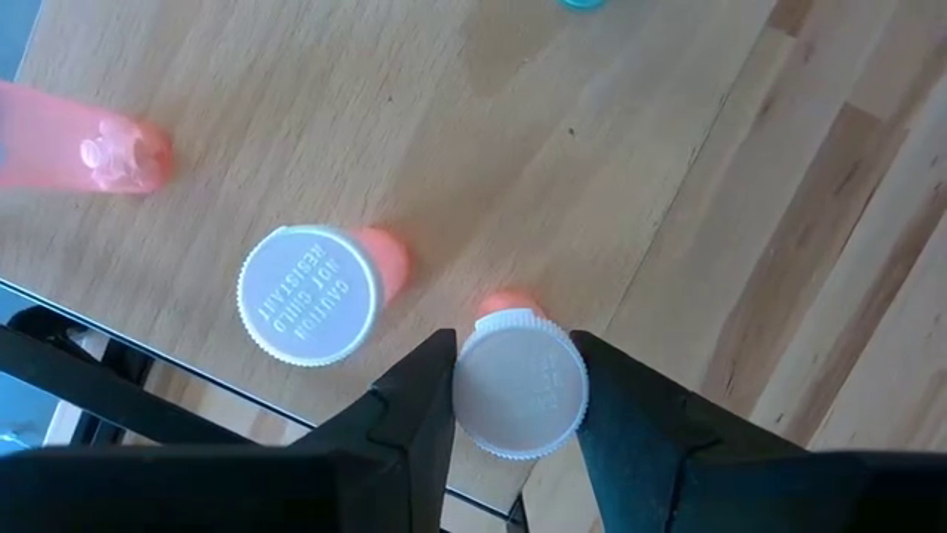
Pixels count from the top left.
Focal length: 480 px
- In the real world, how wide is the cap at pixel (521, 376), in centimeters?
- approx. 2.6 cm
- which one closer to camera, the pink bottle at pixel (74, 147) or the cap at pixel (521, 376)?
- the cap
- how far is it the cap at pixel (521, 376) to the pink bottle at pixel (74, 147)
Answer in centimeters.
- approx. 12.0 cm
